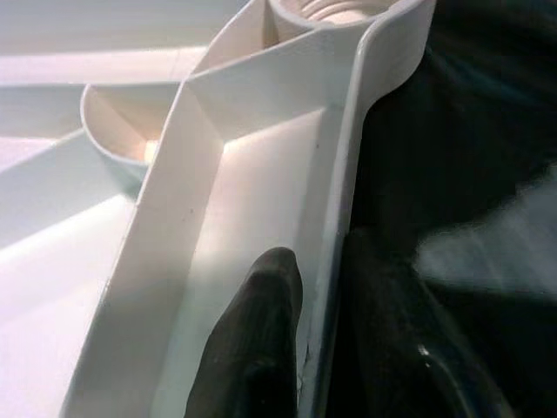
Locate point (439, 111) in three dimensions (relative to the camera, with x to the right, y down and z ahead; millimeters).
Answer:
(54, -34, 124)

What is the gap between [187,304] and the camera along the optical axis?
0.413ft

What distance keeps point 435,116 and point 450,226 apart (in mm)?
41

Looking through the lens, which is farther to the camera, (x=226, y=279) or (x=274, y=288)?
(x=226, y=279)

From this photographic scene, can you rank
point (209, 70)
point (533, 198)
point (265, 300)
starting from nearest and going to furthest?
point (265, 300) < point (533, 198) < point (209, 70)

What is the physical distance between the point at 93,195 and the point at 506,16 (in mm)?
186

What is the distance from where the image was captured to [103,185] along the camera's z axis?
160 millimetres

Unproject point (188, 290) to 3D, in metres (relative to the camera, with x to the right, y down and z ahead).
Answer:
(-0.036, 0.030, 0.129)

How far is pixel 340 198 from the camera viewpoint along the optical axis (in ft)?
0.305

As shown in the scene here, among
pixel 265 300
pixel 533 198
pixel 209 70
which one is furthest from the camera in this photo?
pixel 209 70

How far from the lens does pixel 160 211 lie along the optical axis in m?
0.130

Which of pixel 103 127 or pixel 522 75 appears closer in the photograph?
pixel 522 75

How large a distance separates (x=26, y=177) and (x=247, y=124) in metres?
0.105

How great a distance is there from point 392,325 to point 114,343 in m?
0.086

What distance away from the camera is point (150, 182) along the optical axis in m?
0.127

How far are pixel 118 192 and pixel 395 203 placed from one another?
0.122m

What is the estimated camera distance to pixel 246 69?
0.138 metres

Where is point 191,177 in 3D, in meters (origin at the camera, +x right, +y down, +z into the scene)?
(-0.038, -0.013, 0.143)

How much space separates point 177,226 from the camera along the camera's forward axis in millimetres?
135

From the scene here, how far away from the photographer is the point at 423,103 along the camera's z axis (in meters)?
0.127

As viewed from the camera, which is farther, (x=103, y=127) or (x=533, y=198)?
(x=103, y=127)

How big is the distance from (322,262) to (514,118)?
86mm

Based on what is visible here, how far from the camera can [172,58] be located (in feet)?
0.612
